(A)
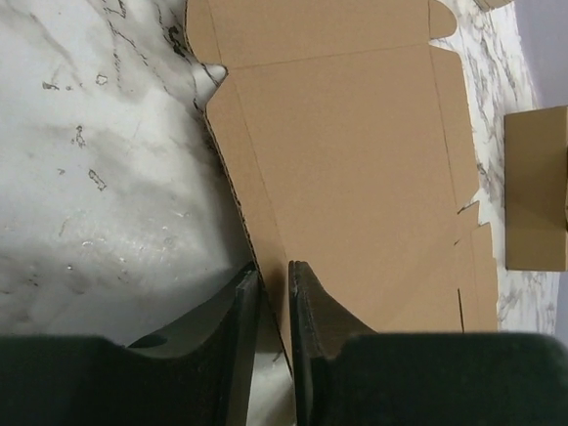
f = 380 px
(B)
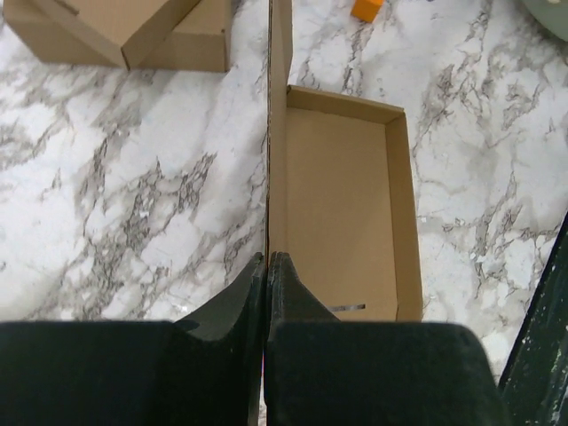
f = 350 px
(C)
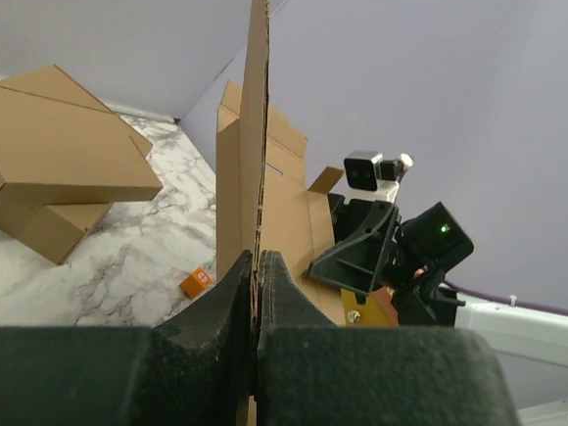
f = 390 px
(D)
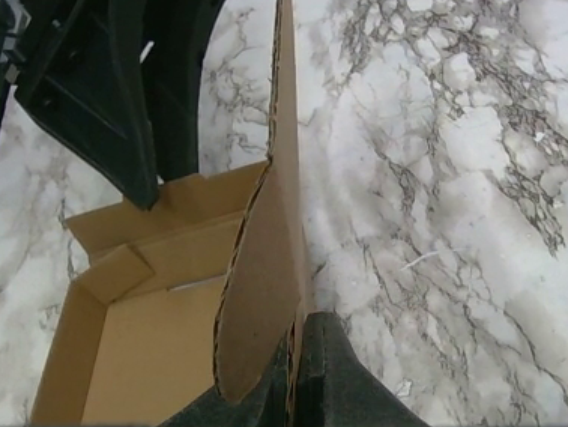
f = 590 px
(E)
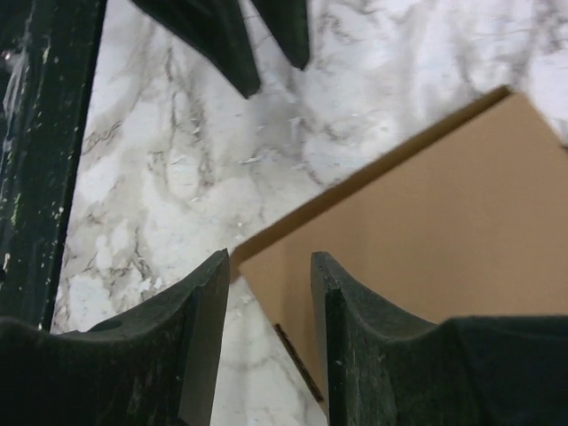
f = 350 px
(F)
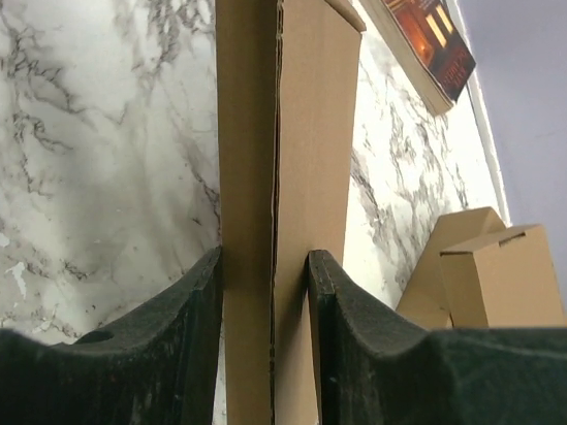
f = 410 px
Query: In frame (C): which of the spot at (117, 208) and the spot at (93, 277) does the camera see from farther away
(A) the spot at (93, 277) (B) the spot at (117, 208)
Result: B
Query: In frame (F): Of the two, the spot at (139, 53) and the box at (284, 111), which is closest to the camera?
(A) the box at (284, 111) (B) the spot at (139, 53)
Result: A
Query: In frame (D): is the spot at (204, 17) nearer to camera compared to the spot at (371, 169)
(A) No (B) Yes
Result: B
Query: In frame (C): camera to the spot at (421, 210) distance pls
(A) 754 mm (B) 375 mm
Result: A
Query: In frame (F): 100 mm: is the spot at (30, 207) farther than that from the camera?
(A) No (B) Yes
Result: B
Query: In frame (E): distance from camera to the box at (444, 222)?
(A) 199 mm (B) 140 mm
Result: A
